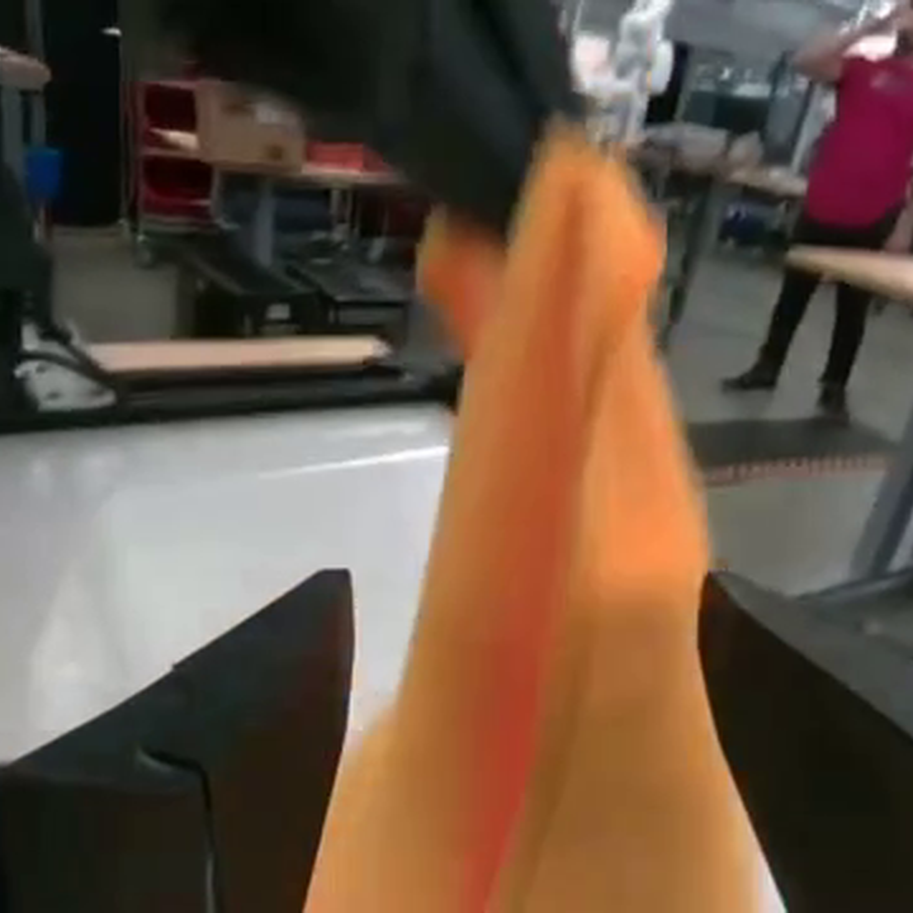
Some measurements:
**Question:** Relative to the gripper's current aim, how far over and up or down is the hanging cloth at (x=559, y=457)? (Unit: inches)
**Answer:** 0.2 in to the right and 0.7 in up, then it's aligned.

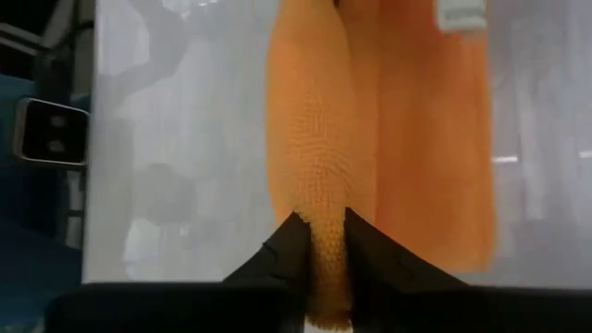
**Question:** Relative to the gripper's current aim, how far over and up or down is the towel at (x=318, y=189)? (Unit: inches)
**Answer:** 0.1 in to the left and 0.7 in up, then it's aligned.

